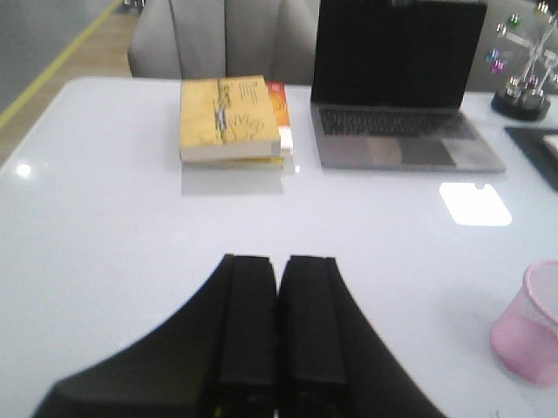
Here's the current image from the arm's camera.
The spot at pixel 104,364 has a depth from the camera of 7 centimetres.
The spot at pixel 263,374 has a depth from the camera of 7 centimetres.
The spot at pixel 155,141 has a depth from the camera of 70 centimetres.
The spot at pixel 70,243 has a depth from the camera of 53 centimetres.
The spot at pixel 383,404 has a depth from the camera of 7 centimetres.
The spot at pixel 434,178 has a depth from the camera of 67 centimetres.
